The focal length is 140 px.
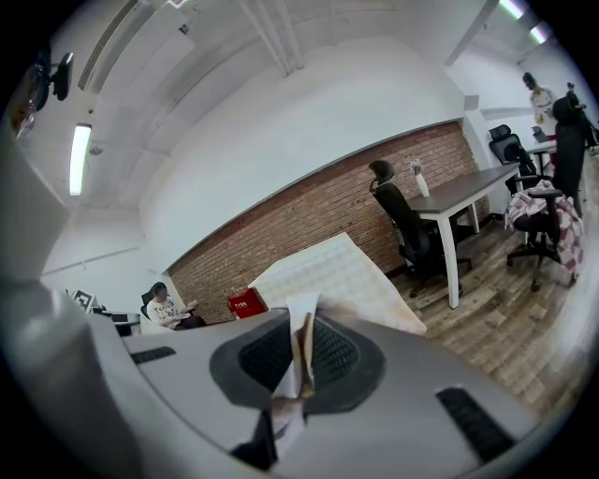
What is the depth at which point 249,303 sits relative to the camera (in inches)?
67.73

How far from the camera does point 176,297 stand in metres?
2.343

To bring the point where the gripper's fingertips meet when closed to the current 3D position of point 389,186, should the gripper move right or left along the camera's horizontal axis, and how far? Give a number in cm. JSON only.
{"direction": "right", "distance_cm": 59.0}

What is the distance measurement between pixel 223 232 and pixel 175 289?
2109mm

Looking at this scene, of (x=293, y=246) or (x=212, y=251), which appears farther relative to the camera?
(x=212, y=251)

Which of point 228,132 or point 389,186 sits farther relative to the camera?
point 228,132

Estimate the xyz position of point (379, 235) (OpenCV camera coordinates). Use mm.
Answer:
(866, -65, 1433)

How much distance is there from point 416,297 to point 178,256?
3267mm

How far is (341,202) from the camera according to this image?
144.8 centimetres

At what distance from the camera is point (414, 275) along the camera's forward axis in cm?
130.2

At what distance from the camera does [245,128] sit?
4.398 ft

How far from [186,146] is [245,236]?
1695 millimetres

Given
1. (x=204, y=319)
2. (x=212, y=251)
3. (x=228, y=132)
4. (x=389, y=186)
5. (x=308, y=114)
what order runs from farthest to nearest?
(x=204, y=319) → (x=212, y=251) → (x=228, y=132) → (x=308, y=114) → (x=389, y=186)

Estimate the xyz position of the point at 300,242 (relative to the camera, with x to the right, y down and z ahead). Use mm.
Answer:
(2, 19, 1620)

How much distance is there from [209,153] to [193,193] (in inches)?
22.96

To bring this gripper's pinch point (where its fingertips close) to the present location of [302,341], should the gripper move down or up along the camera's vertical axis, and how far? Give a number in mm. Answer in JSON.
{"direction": "down", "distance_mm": 22}

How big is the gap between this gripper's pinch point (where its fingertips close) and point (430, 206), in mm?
1121

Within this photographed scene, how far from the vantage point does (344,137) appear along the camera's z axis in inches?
46.75

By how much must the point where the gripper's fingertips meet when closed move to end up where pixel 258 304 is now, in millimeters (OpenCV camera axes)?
(-585, 842, 1743)

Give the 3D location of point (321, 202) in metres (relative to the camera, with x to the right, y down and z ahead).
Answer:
(0.225, -0.419, 1.489)

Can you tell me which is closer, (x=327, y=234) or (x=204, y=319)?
(x=327, y=234)

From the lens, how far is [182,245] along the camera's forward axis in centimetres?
187.2

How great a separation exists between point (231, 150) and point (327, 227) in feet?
4.824

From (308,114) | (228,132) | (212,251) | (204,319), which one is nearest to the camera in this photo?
(308,114)

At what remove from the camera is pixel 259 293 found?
0.969m

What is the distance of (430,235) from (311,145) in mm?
1328

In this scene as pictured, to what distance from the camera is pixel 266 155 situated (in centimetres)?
136.6
